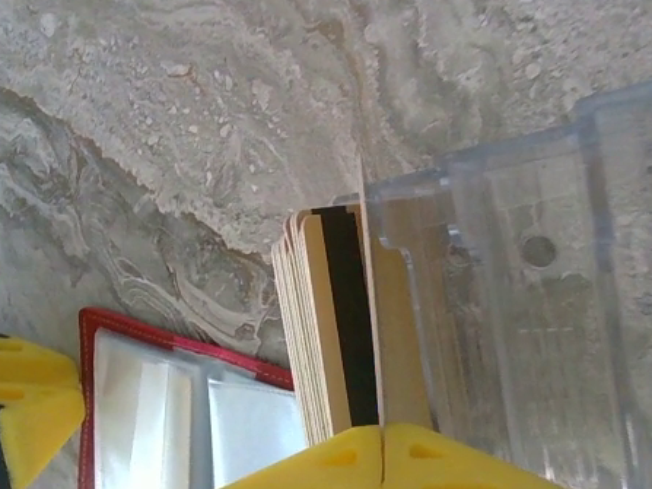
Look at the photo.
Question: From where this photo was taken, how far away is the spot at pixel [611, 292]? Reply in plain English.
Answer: The spot at pixel [611, 292] appears at a camera distance of 0.142 m.

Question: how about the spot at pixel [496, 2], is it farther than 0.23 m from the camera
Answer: no

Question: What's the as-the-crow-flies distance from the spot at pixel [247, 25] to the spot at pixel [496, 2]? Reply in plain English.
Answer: From the spot at pixel [247, 25] to the spot at pixel [496, 2] it is 0.088 m.

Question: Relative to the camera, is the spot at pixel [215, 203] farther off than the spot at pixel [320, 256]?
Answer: yes

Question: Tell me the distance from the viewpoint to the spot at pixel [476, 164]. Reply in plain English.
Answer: The spot at pixel [476, 164] sits 0.159 m from the camera.

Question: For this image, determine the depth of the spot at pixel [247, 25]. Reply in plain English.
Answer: Measured from the camera, the spot at pixel [247, 25] is 0.198 m away.

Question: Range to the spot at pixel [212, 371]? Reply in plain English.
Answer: From where the picture was taken, the spot at pixel [212, 371] is about 0.219 m away.

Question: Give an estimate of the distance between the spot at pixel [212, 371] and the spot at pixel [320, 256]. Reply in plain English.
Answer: A straight line from the spot at pixel [212, 371] to the spot at pixel [320, 256] would be 0.106 m long.

